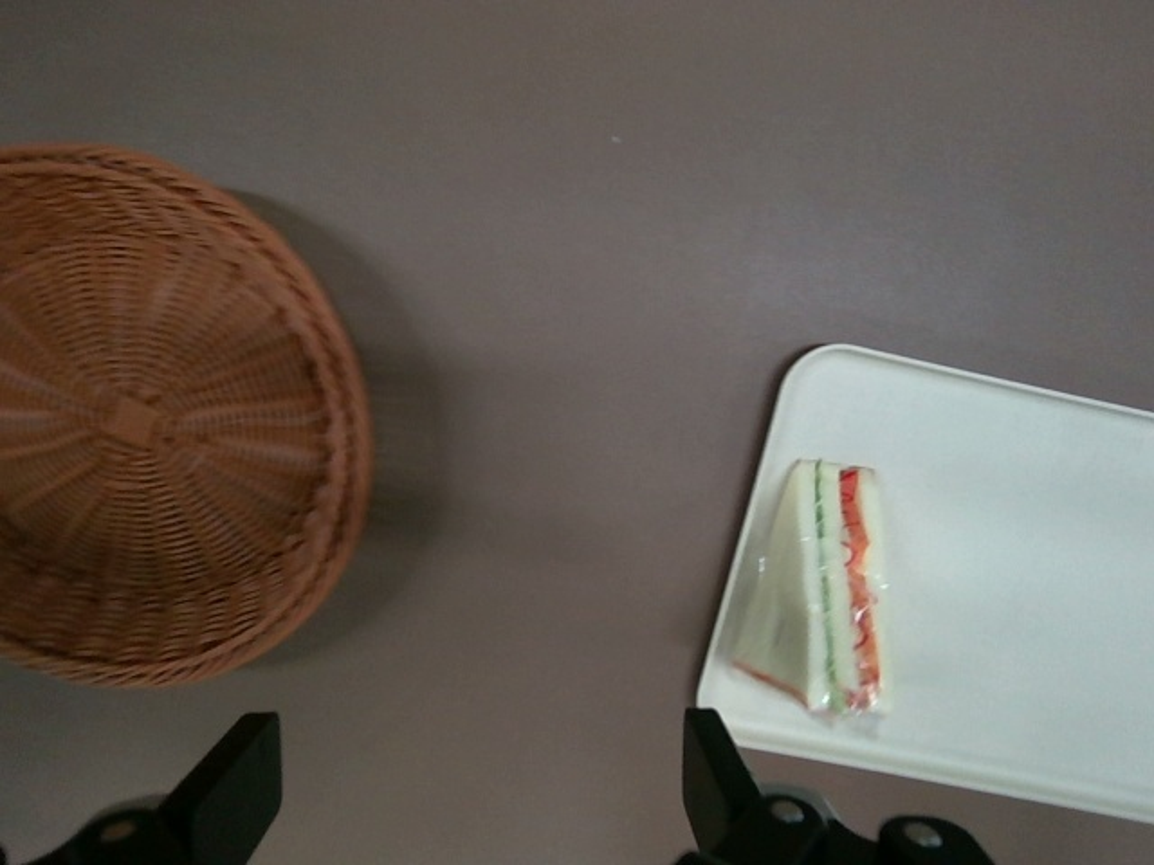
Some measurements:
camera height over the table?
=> 41.8 centimeters
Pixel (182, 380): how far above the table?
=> 1.8 centimeters
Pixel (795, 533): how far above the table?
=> 3.3 centimeters
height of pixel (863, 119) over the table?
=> 0.0 centimeters
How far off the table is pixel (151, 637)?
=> 3.7 centimeters
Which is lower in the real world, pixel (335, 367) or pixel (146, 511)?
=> Pixel (146, 511)
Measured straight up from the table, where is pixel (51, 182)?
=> 4.6 centimeters
